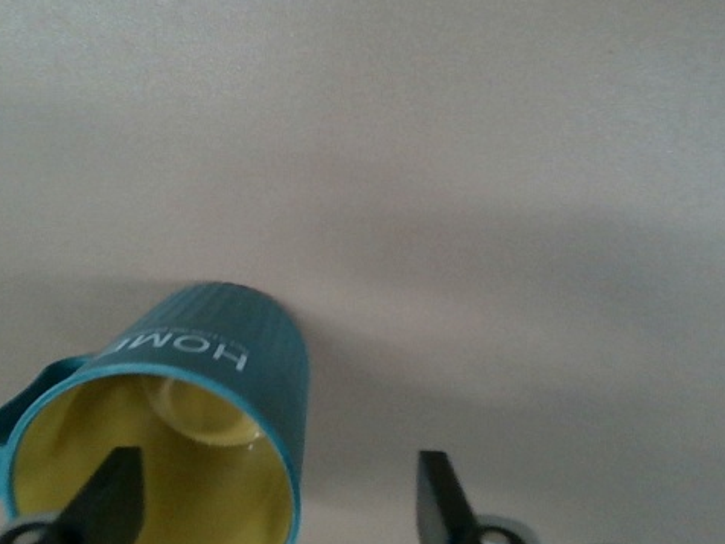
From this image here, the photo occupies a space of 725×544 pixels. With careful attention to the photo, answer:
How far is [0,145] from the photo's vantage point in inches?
8.92

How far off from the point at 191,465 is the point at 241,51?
0.17m

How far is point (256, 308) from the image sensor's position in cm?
22.3

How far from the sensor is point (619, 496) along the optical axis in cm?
27.2

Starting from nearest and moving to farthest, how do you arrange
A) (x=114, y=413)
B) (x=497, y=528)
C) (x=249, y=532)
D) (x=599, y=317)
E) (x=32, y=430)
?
1. (x=497, y=528)
2. (x=32, y=430)
3. (x=249, y=532)
4. (x=114, y=413)
5. (x=599, y=317)

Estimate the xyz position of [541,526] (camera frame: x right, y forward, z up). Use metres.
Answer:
(0.081, 0.275, -0.116)

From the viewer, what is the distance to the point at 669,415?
263 millimetres

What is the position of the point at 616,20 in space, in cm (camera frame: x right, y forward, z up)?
(9.4, 22.3, 9.4)

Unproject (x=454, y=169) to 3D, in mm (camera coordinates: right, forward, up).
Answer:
(36, 235, 40)

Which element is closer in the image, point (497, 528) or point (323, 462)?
point (497, 528)

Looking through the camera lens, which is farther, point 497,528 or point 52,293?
point 52,293

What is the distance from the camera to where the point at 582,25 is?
0.22 m

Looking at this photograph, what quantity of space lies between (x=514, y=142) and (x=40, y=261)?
0.20m

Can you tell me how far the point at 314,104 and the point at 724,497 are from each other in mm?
248

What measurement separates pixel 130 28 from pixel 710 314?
0.26 m

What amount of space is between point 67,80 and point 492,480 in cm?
24.7

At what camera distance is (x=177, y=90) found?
224 mm

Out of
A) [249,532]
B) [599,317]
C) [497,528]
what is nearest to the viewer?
[497,528]

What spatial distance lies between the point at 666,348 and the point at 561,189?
8.3cm

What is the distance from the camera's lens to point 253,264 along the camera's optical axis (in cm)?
24.2

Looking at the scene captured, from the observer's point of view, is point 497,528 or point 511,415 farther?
point 511,415

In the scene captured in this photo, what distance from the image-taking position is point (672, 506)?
0.27 metres

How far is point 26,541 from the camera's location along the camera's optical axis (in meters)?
0.11
